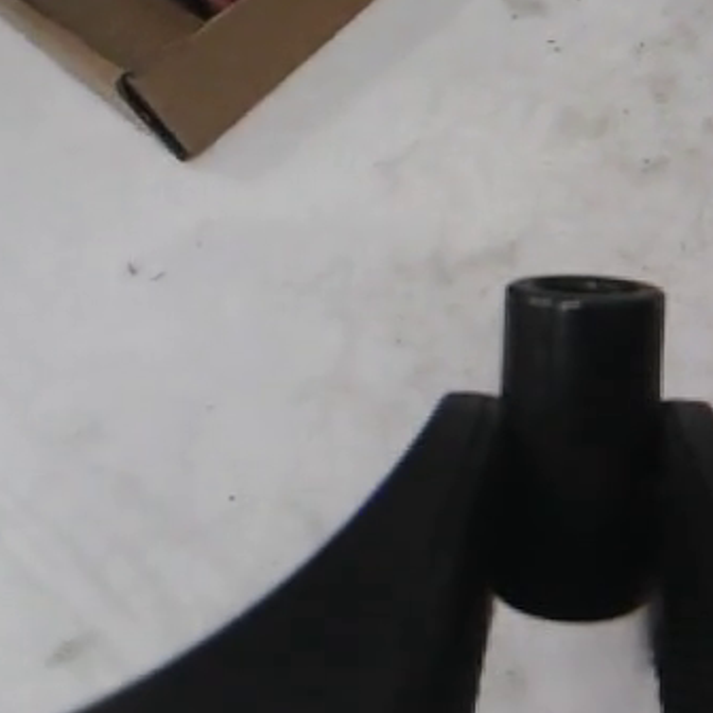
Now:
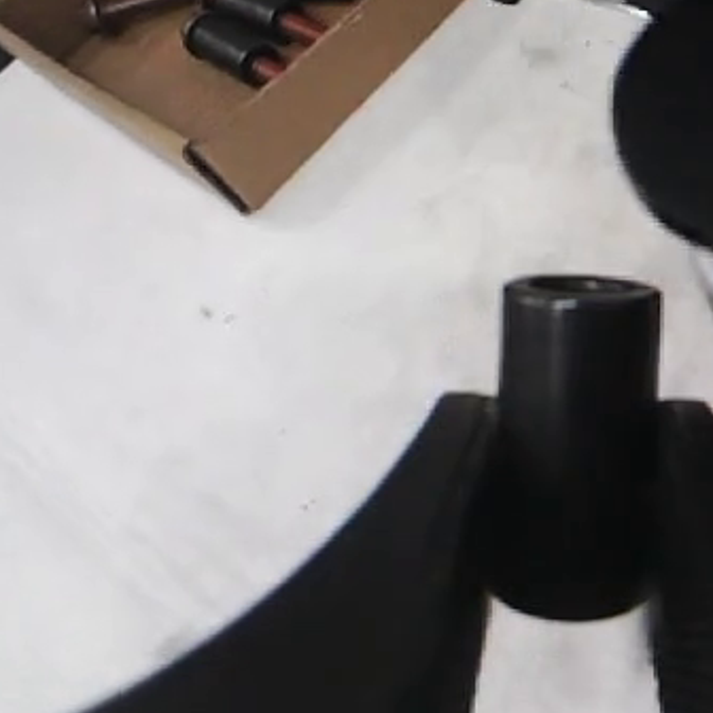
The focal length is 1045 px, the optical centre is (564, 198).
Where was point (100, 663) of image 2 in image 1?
out of view
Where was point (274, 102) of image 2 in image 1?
[223, 36]
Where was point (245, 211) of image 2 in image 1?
[182, 157]
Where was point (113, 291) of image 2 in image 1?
[29, 234]
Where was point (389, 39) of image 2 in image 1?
out of view
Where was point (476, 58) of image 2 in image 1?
[454, 3]
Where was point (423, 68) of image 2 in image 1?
[394, 10]
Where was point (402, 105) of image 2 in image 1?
[367, 49]
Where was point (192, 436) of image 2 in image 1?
[107, 406]
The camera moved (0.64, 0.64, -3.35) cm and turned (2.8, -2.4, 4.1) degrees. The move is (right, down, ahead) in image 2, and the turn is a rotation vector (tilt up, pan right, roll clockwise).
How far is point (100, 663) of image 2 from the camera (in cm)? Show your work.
Match in image 1: out of view, so can't triangulate
Estimated depth ≈ 28.5 cm
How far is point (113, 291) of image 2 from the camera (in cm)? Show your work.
Match in image 1: (29, 234)
Lens distortion: small
Corrected for the turn = (29, 234) rotated by (-2.8, 2.4, -4.1) degrees = (87, 320)
Parallax in y = 320 − 291 = 29 px
Pixels from centre = 320 − 198 = 122 px
Depth = (focal length × move down − pixels from centre × move ahead) ÷ parallax = (1045 × 0.64 − 122 × (-3.35)) ÷ 29 = (668.8 − (-408.7)) ÷ 29 = 1077.5 ÷ 29 = 37.2 cm
